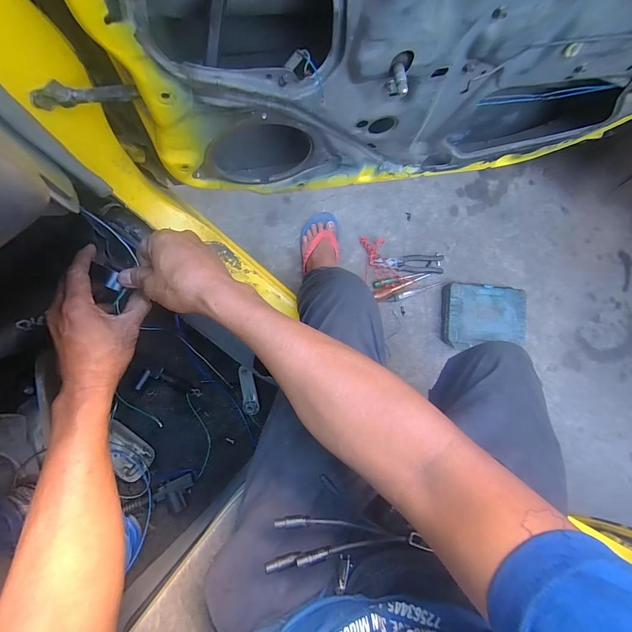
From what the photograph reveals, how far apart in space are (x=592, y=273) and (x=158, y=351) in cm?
126.6

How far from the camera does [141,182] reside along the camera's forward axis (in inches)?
21.04

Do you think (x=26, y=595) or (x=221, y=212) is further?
(x=221, y=212)

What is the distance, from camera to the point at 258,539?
1.136 ft

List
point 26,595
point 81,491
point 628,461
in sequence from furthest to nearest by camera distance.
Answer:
1. point 628,461
2. point 81,491
3. point 26,595

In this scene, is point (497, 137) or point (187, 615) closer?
point (187, 615)

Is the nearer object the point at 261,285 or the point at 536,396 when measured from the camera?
the point at 536,396

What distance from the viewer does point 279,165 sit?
63.3 cm

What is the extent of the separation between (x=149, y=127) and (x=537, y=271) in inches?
42.55

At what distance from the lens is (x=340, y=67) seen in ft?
1.25

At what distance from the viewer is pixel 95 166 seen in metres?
0.47

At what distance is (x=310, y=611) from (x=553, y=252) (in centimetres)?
114.9

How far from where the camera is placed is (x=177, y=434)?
0.65m

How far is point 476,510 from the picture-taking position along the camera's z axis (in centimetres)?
20.8

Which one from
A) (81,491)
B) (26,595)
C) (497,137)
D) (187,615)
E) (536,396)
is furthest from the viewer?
(497,137)

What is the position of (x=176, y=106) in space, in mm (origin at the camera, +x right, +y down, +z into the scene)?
(-152, -228, 366)

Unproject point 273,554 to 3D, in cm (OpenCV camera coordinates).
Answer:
(-4.3, 24.1, 33.8)

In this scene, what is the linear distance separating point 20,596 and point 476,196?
1.20m

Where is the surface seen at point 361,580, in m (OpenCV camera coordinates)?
(0.043, 0.253, 0.321)

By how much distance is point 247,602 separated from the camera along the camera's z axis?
1.074 feet

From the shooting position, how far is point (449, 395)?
1.799ft

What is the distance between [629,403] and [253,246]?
1.29 metres

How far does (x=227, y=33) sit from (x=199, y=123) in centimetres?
11.7
